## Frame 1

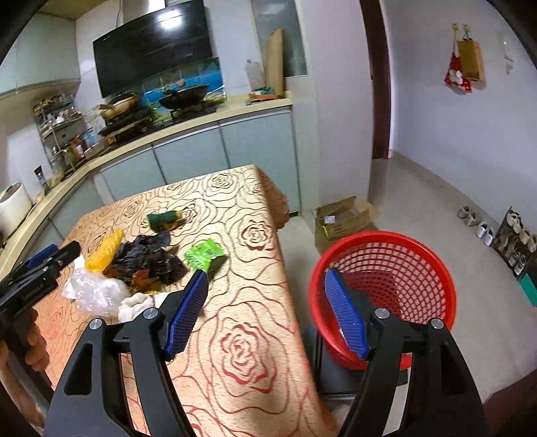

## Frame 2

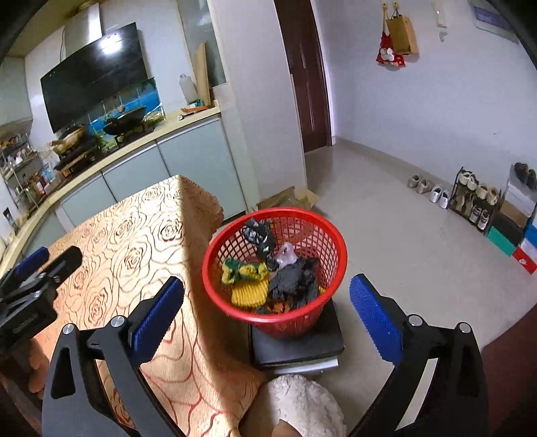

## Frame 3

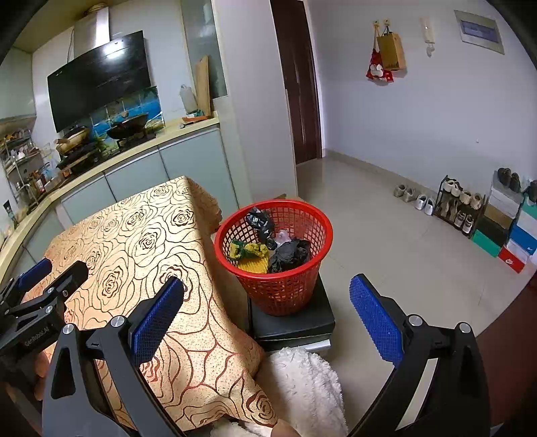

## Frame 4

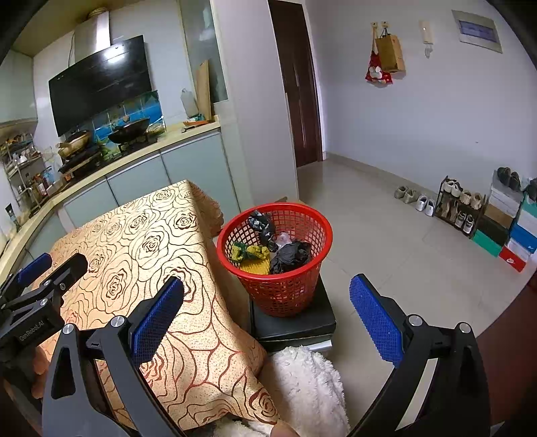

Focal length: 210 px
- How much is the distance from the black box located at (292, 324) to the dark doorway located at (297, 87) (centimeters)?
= 221.6
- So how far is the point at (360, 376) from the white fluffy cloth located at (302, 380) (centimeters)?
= 59.4
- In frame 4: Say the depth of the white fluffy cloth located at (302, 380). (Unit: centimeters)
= 25.2
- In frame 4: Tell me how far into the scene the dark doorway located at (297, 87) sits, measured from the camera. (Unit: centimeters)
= 186.6
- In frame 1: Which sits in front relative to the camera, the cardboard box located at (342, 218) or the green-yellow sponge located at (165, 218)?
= green-yellow sponge
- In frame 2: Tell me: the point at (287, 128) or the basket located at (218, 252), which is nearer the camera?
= basket located at (218, 252)
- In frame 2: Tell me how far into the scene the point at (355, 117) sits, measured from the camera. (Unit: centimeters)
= 182.6
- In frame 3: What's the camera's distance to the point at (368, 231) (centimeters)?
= 127.0
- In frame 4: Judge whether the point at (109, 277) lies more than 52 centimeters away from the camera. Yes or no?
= no
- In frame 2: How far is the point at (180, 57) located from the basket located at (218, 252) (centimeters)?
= 161.6
